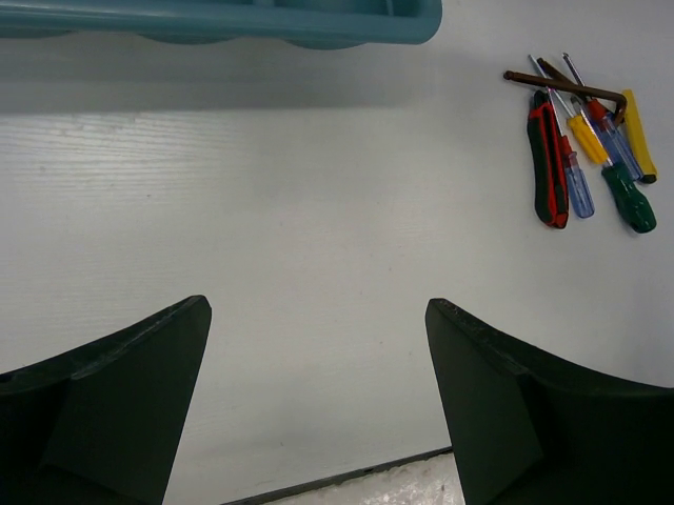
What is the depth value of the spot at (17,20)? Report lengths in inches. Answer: 9.2 in from the camera.
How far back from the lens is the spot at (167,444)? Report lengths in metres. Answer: 0.115 m or so.
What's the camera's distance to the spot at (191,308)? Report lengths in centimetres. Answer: 13.3 cm or so.
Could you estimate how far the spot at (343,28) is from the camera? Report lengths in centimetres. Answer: I'd estimate 30.1 cm.
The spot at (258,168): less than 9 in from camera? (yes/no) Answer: no
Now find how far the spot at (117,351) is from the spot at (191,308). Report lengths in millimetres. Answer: They're about 42 mm apart.
